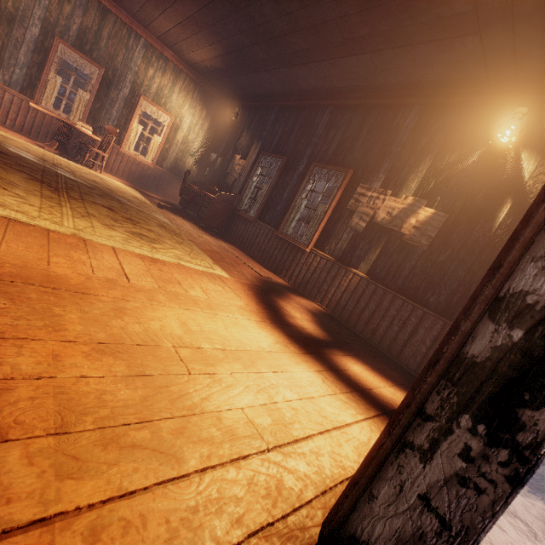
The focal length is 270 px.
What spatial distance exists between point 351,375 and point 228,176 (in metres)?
7.15

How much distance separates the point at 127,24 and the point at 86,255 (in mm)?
8398

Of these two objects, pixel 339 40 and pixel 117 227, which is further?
pixel 339 40

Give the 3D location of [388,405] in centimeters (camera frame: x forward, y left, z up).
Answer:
(228, -97, -111)

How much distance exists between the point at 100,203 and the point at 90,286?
2.65 m

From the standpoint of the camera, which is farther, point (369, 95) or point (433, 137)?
point (369, 95)

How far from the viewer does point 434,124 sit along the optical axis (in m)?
4.28

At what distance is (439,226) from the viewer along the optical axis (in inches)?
152

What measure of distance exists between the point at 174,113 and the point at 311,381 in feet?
31.0

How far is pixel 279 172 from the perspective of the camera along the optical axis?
656cm

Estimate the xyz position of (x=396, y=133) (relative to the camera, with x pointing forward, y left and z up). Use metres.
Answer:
(4.70, -2.14, 2.40)

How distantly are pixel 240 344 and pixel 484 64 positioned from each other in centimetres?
463

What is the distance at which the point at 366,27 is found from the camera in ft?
12.7

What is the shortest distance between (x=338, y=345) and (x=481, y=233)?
93.5 inches

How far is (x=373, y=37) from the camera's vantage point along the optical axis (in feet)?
13.0

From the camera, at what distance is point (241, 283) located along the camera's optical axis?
3652 mm

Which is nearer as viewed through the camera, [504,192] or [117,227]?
[117,227]

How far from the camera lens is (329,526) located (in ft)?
3.11

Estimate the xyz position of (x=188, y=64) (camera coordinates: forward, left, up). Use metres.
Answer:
(8.12, 2.50, 6.20)

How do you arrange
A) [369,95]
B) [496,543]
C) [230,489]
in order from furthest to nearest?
[496,543], [369,95], [230,489]

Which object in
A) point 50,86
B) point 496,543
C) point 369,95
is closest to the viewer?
point 369,95

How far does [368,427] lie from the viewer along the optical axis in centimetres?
179

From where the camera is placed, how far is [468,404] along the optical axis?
78 centimetres
